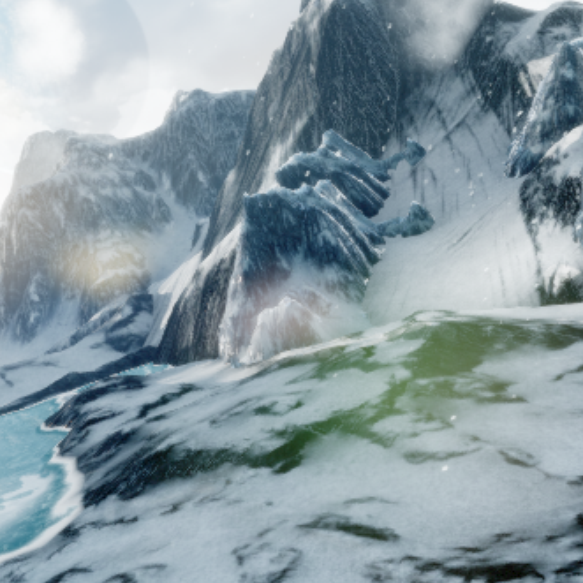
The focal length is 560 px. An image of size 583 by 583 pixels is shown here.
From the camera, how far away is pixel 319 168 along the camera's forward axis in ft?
118

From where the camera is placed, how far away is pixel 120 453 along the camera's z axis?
46.8 feet

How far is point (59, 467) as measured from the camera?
15.7 metres

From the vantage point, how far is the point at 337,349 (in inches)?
664

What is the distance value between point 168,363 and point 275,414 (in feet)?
70.2

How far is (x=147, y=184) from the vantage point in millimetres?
75942

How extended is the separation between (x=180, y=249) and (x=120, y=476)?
177 feet

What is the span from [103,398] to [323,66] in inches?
1267

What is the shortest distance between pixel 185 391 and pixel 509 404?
1278cm

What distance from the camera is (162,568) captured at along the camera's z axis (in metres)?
7.38

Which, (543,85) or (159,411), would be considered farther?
(543,85)

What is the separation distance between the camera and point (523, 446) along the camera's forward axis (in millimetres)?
9042

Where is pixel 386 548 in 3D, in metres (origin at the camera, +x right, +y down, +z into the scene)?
(1.01, 2.92, 6.76)

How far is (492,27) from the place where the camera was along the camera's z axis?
40.7 m

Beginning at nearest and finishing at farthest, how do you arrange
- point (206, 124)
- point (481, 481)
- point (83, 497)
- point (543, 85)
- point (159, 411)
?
point (481, 481) → point (83, 497) → point (159, 411) → point (543, 85) → point (206, 124)

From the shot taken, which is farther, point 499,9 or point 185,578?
point 499,9

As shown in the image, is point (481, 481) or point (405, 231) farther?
point (405, 231)

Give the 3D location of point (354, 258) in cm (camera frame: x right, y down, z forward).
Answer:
(266, -154, 2691)

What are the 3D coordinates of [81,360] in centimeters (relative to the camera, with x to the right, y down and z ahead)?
(-1614, 530, 4105)

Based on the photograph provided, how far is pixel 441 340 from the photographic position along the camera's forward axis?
14350 mm

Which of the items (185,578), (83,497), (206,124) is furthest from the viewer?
(206,124)

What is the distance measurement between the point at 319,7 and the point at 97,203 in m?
34.3

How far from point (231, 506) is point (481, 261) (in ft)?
58.2
